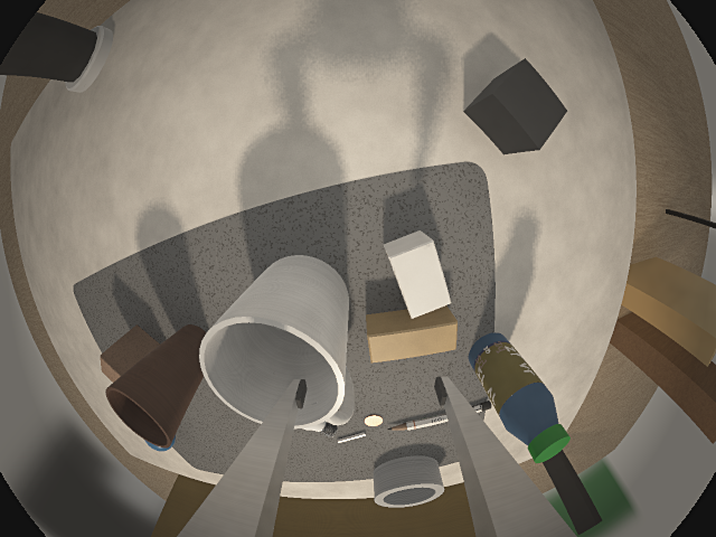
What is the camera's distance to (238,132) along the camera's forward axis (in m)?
0.163

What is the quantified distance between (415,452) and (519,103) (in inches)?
15.59

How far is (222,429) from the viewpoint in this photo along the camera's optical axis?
0.271 metres

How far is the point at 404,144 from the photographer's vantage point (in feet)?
0.555

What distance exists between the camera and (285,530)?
392 millimetres

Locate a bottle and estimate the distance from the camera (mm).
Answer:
(518, 396), 145 mm

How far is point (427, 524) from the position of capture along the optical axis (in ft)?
1.267

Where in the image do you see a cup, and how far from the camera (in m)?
[160, 387], 0.133 m

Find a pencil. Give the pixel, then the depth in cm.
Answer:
(437, 418), 24.8 cm

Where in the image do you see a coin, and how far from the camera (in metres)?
[373,420], 0.253 metres

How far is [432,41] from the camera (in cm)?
14.0

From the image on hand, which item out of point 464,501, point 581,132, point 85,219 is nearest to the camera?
point 581,132

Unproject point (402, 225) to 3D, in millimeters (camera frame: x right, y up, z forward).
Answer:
(33, 32, 188)

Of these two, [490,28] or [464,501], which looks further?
[464,501]

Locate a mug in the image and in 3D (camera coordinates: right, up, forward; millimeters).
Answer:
[278, 355], at (-62, -68, 185)

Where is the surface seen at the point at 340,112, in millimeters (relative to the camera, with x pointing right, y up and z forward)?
(-13, 113, 161)

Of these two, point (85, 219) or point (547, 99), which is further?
point (85, 219)

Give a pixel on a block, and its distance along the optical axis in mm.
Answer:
(410, 333), 179 mm

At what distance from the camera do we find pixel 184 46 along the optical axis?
0.130 metres

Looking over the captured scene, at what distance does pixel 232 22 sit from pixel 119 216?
21.6 cm

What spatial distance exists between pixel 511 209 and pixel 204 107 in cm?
26.9

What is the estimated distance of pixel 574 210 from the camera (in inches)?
7.16

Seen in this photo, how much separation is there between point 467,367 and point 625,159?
31.3 centimetres
